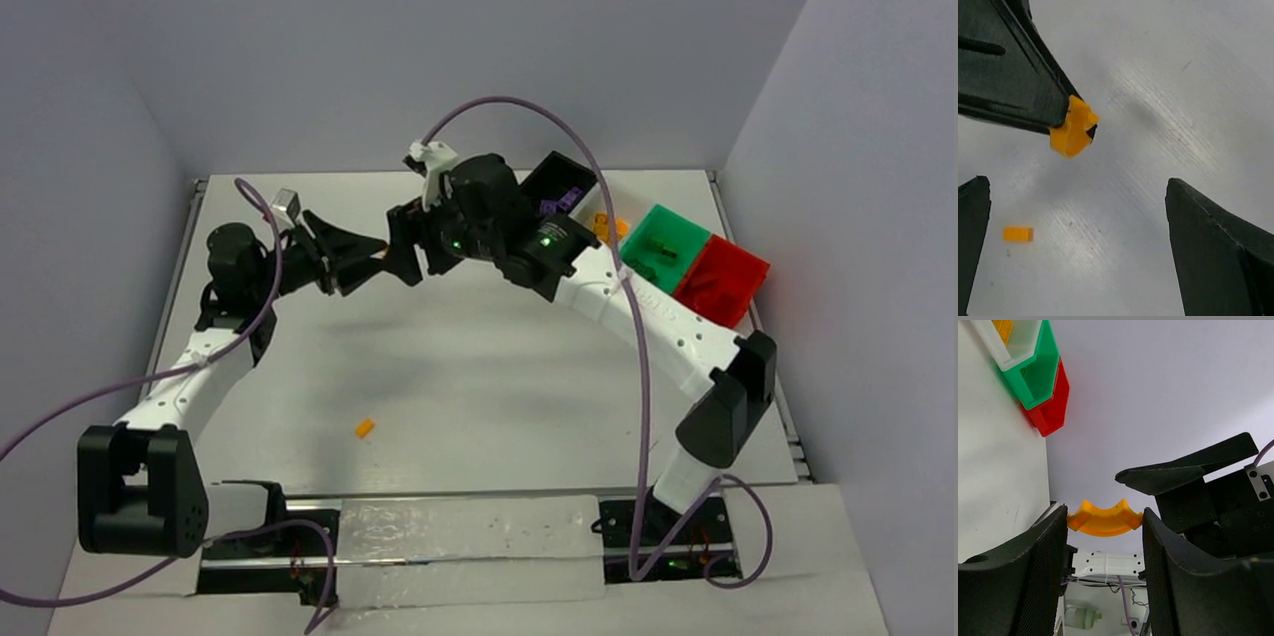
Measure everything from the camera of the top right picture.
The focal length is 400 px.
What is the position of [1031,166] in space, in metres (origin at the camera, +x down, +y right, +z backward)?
(0.011, -0.102, -0.471)

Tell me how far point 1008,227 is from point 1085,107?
0.328 metres

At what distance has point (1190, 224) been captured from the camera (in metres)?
0.113

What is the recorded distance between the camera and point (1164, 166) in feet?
1.432

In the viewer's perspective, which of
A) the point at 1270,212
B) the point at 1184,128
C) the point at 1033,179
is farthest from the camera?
the point at 1033,179

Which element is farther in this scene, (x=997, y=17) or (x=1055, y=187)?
(x=1055, y=187)

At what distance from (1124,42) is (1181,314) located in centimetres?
30.7

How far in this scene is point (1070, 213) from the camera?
452 mm

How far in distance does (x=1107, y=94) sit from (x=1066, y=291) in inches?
8.91

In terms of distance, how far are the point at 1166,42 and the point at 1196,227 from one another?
0.386 metres

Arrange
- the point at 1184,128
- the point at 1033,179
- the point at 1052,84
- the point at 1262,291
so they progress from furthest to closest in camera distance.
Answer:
1. the point at 1033,179
2. the point at 1184,128
3. the point at 1052,84
4. the point at 1262,291

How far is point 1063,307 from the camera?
43.7 cm

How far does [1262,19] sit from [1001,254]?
1.307ft

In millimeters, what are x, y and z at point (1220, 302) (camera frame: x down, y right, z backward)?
(31, 22, -89)

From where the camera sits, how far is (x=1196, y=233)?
0.350ft

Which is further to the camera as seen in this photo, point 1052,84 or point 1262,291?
point 1052,84

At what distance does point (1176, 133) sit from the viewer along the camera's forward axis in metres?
0.439

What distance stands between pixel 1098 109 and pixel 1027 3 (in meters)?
0.248

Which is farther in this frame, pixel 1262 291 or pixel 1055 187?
pixel 1055 187

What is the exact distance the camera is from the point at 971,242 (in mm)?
127

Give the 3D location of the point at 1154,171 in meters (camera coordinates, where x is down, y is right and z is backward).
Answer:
(0.014, 0.041, -0.438)

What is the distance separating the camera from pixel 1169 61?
454mm

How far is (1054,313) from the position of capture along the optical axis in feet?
1.438
